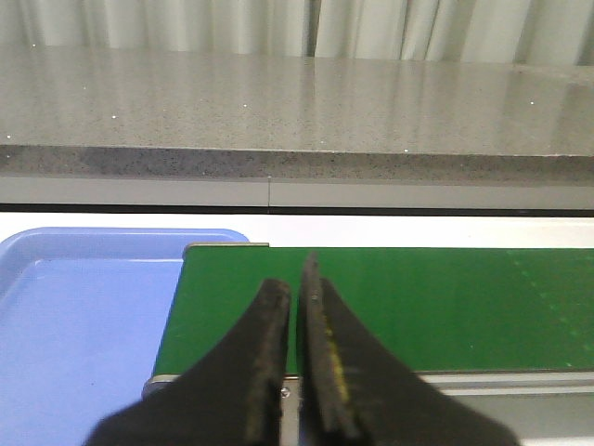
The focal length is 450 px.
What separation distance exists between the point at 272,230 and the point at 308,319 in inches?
19.42

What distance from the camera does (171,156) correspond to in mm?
570

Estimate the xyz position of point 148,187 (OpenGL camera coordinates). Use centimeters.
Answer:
(-19.6, 2.0, -59.8)

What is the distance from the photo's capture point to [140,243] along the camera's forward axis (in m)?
0.50

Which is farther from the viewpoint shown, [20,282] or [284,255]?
[20,282]

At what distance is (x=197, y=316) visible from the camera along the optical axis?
342 millimetres

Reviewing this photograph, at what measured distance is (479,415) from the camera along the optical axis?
0.202 feet

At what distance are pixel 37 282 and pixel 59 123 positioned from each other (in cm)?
25.0

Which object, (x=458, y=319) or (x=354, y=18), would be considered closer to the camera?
(x=458, y=319)

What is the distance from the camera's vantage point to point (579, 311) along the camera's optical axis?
1.197ft

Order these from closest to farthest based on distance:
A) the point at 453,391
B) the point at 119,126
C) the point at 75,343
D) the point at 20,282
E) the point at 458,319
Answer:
1. the point at 453,391
2. the point at 458,319
3. the point at 75,343
4. the point at 20,282
5. the point at 119,126

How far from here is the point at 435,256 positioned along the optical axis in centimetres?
42.3

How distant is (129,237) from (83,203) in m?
0.15

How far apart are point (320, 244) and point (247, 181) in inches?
5.10

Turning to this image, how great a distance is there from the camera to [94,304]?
1.455ft

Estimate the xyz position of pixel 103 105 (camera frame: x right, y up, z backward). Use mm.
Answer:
(-300, 149, -707)

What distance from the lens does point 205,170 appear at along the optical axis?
58.3 cm

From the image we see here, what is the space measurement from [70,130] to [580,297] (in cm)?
60.2

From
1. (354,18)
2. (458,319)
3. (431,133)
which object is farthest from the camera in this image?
(354,18)

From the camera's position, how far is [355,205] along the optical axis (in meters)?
0.62

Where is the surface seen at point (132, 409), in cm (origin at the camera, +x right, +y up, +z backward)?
(-2.2, -2.7, -6.1)

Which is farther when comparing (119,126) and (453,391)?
(119,126)

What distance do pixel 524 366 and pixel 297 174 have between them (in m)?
0.35
